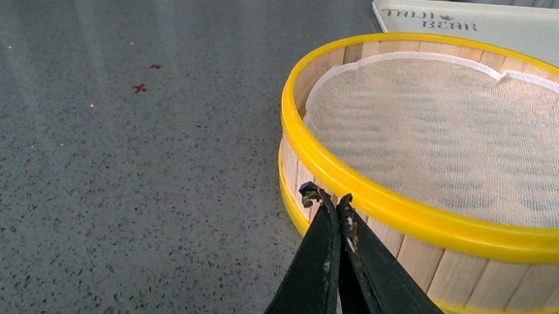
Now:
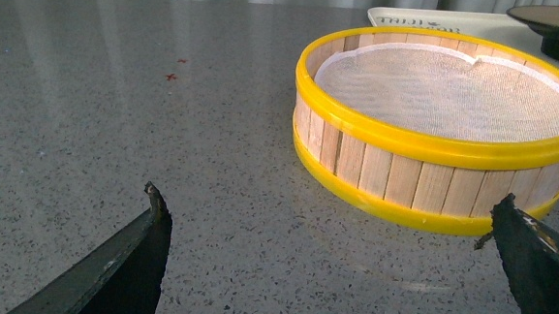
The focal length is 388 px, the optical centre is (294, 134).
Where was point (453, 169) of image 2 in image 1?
[486, 260]
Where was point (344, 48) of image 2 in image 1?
[344, 60]
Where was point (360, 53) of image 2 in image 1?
[363, 65]
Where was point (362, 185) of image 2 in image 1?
hidden
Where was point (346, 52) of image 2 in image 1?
[346, 65]
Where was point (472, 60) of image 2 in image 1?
[498, 75]
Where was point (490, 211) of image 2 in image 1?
[532, 307]
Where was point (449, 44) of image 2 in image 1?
[470, 54]
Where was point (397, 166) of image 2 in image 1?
[410, 248]
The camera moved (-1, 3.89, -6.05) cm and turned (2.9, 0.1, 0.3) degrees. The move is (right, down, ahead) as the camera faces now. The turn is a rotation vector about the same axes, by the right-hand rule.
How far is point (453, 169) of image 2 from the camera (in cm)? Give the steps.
In image 1: (486, 260)
Lens distortion: small
Corrected for the turn = (486, 260) rotated by (-2.9, -0.1, -0.3) degrees = (489, 281)
Disparity in y = 281 - 169 = 112 px
Pixels from centre = 281 - 134 = 147 px
Depth = (focal length * move down - pixels from centre * move ahead) / disparity = (388 * 3.89 - 147 * (-6.05)) / 112 = (1509.32 - (-889.35)) / 112 = 2398.67 / 112 = 21.4 cm
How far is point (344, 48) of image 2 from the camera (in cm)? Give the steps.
In image 1: (344, 60)
Lens distortion: small
Corrected for the turn = (344, 60) rotated by (-2.9, -0.1, -0.3) degrees = (343, 80)
Disparity in y = 80 - 48 = 32 px
Pixels from centre = 80 - 134 = -54 px
Depth = (focal length * move down - pixels from centre * move ahead) / disparity = (388 * 3.89 - (-54) * (-6.05)) / 32 = (1509.32 - 326.7) / 32 = 1182.62 / 32 = 37.0 cm
